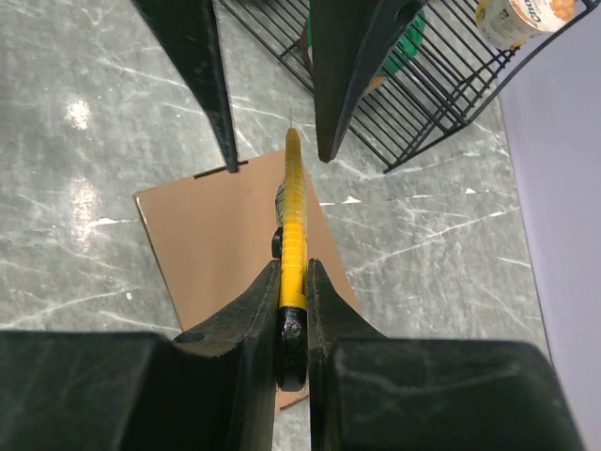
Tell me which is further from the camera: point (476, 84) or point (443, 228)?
point (476, 84)

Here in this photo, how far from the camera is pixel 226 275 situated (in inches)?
14.94

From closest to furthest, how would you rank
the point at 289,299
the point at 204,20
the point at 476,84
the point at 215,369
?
1. the point at 215,369
2. the point at 204,20
3. the point at 289,299
4. the point at 476,84

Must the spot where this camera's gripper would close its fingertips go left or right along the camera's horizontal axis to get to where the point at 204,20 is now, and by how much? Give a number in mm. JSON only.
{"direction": "left", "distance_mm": 22}

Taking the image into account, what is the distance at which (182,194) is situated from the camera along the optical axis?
37.9 centimetres

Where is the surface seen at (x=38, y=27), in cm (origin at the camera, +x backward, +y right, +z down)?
(-42.3, -31.0, -22.6)

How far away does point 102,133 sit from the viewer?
0.42 m

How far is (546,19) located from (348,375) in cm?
46.8

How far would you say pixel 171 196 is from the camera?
376 mm

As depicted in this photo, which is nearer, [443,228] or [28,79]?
[28,79]

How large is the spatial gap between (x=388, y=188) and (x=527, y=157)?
0.24m

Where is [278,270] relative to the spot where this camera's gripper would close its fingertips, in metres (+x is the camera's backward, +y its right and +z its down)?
(0.017, -0.005, -0.002)

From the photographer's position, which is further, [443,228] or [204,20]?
[443,228]

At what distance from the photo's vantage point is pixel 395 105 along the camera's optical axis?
21.38 inches

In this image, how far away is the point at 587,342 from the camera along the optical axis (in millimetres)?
511

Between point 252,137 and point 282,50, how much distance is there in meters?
0.14

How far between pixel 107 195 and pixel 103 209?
1.7 cm

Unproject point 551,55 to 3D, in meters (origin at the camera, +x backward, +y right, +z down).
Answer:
(-0.524, 0.351, -0.240)

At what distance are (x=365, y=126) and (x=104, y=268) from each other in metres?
0.37

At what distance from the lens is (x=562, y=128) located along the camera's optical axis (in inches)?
20.38

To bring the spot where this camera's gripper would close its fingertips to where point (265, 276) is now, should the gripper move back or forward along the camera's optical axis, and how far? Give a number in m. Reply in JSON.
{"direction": "back", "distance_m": 0.026}

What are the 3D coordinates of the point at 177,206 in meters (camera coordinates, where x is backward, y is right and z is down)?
(-0.376, -0.132, -0.018)

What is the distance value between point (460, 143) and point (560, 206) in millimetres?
168

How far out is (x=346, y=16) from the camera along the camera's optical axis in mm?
122

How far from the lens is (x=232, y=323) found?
84 millimetres

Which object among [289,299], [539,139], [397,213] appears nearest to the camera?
[289,299]

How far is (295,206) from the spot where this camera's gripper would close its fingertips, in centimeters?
2.7
